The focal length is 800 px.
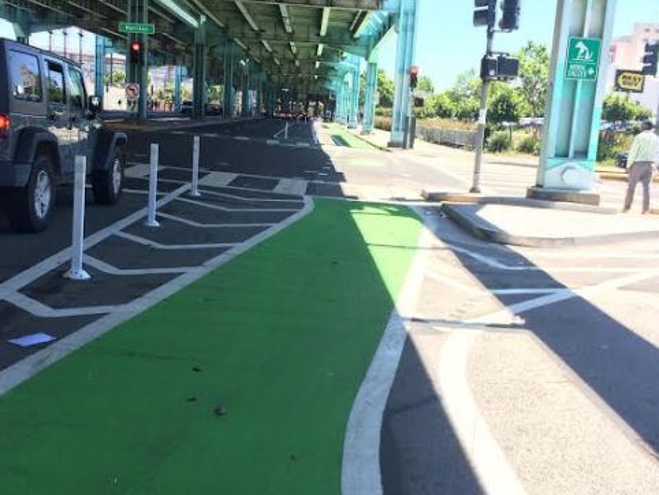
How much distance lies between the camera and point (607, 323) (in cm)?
722

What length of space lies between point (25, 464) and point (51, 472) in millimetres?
155

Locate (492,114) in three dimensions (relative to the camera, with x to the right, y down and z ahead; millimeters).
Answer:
(13753, -11213, 67269)

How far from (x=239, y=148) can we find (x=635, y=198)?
568 inches

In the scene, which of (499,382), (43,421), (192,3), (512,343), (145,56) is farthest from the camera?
(192,3)

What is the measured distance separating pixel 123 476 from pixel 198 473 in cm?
34

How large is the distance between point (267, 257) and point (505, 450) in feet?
17.6

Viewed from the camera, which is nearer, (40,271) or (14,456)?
(14,456)

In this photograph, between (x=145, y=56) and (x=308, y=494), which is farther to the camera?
(x=145, y=56)

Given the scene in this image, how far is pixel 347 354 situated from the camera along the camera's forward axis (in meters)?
5.75

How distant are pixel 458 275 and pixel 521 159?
3480 centimetres

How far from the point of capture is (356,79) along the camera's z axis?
256 ft

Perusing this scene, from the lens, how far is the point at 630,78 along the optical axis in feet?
102

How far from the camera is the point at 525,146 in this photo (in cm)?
4893

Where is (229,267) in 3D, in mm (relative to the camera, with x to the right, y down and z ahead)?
(-1072, 212, 8518)

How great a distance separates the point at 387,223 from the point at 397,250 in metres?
2.62

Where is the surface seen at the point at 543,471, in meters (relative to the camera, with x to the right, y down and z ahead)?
(1.08, 1.13, 4.02)

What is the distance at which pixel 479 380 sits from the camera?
5.37 meters

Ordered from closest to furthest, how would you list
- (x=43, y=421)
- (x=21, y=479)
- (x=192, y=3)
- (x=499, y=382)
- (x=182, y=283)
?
(x=21, y=479), (x=43, y=421), (x=499, y=382), (x=182, y=283), (x=192, y=3)

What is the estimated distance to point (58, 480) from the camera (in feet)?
11.7

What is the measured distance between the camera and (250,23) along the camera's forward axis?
53018 millimetres

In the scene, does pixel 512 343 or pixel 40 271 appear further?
pixel 40 271

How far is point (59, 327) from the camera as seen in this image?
5908 millimetres
